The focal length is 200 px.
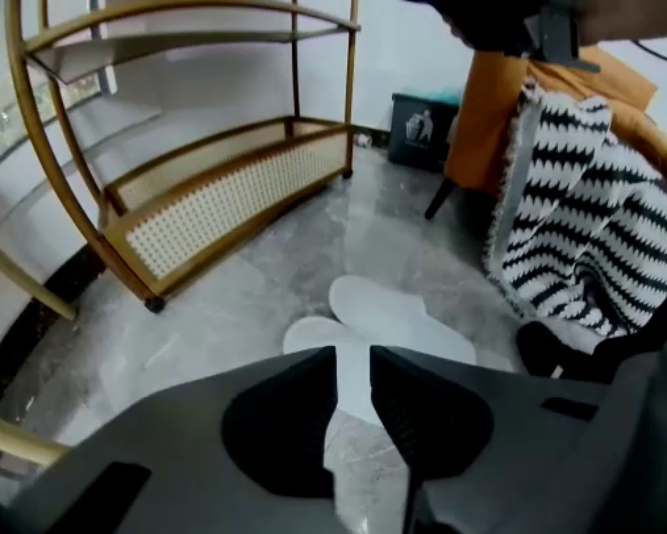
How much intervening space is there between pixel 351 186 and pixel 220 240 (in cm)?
44.8

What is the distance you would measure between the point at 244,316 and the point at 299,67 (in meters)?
0.888

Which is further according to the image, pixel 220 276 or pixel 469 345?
pixel 220 276

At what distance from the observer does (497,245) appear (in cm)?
33.2

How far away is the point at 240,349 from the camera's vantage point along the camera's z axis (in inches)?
12.12

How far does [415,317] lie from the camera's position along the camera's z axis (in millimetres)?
331

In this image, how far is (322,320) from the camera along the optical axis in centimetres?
34.2

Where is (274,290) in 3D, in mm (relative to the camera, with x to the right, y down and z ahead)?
(-114, 45, 381)

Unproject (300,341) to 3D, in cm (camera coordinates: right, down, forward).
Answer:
(-5.5, 12.2, 31.9)

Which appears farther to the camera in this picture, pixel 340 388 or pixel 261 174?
pixel 261 174

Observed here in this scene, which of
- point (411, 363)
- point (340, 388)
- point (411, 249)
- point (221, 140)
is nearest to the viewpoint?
point (411, 363)

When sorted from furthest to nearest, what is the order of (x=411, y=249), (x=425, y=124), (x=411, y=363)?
1. (x=425, y=124)
2. (x=411, y=249)
3. (x=411, y=363)

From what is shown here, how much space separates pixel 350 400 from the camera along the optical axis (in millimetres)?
262

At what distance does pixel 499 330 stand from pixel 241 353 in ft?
1.542

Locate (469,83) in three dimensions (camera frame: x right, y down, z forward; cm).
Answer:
(24.1, -33.6, 22.4)

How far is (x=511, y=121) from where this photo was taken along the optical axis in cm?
20.3

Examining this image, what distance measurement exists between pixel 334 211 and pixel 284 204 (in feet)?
0.463

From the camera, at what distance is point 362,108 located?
819 mm

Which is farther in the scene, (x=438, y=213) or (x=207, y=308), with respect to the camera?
(x=438, y=213)

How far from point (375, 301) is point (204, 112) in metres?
0.688

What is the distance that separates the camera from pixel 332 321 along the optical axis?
1.118 ft

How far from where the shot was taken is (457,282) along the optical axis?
381 millimetres

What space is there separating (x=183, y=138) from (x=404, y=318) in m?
0.721
